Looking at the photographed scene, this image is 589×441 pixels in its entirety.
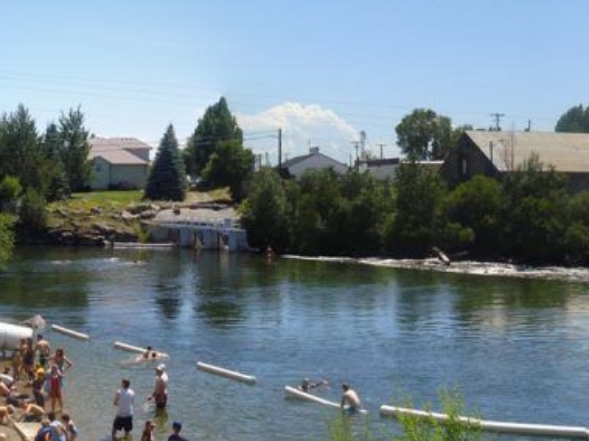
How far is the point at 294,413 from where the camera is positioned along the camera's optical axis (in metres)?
28.9

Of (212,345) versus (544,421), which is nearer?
(544,421)

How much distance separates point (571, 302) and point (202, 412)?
112 ft

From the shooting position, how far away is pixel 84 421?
26648 mm

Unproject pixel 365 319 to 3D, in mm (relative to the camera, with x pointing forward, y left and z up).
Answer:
(49105, -3048, -4351)

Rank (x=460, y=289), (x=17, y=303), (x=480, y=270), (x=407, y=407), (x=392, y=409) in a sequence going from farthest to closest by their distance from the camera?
(x=480, y=270)
(x=460, y=289)
(x=17, y=303)
(x=392, y=409)
(x=407, y=407)

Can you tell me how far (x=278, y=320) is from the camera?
157 ft

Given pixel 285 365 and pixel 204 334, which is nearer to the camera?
pixel 285 365

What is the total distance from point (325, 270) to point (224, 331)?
33.5 metres

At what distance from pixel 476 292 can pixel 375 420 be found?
34.9m

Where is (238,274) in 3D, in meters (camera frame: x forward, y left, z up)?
(73.38, 3.78, -3.59)

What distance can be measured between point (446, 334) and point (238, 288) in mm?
20701

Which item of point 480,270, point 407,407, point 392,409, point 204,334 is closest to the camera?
point 407,407

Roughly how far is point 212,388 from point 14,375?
5791mm

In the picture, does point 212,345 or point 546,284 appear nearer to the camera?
point 212,345

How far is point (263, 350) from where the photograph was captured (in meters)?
39.1

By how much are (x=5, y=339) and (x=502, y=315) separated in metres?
25.2

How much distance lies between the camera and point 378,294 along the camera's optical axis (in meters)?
60.6

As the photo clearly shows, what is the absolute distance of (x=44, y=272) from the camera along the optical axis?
69.6 m

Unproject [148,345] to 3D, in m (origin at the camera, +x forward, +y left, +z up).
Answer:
(39.47, 5.31, -4.57)

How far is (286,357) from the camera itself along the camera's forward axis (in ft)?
123

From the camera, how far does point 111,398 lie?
2960 centimetres

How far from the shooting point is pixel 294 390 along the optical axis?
31005 millimetres
